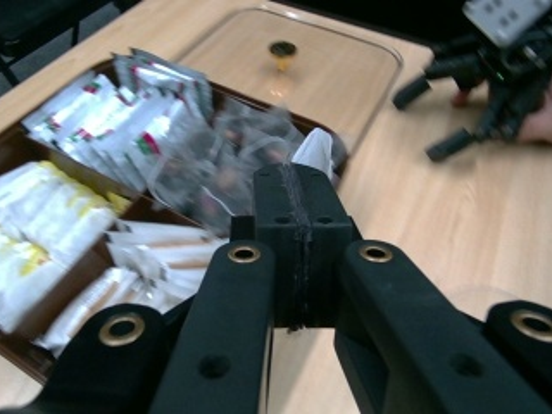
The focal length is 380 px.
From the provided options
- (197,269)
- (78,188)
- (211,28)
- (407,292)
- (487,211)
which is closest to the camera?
(407,292)

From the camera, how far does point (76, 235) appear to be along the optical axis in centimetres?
26.9

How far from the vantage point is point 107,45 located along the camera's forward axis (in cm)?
46.3

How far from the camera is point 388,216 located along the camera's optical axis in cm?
34.0

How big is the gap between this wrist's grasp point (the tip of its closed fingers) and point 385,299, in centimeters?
5.0

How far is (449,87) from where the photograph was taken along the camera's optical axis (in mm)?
455

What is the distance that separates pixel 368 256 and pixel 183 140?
0.250 metres

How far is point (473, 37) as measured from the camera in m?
0.369

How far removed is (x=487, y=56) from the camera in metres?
0.351

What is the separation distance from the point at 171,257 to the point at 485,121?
298mm

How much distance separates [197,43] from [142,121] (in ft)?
0.745

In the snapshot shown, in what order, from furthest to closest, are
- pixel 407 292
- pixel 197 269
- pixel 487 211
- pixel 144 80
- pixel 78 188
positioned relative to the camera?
pixel 487 211
pixel 144 80
pixel 78 188
pixel 197 269
pixel 407 292

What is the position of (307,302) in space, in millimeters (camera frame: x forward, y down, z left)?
(91, 23, -8)

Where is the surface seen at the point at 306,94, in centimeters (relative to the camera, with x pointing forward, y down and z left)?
(43.1, -13.0, -3.4)

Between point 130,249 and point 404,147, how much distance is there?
0.937ft

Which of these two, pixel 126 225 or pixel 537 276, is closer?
pixel 126 225

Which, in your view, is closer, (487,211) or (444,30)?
(487,211)

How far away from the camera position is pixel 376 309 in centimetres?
6.5

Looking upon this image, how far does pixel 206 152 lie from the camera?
29.5 centimetres

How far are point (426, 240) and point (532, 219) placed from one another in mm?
106

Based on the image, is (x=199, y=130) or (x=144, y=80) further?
(x=144, y=80)

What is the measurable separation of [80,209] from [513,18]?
380 millimetres

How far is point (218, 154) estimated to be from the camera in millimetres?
295

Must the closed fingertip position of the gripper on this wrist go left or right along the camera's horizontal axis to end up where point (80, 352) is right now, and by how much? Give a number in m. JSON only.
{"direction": "left", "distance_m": 0.030}

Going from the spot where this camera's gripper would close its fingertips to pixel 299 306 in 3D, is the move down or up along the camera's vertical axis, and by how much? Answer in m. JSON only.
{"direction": "down", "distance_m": 0.029}

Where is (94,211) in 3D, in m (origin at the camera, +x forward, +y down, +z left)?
(0.284, 0.003, 0.141)

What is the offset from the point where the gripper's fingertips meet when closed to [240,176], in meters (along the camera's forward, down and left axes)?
(0.158, -0.017, 0.026)
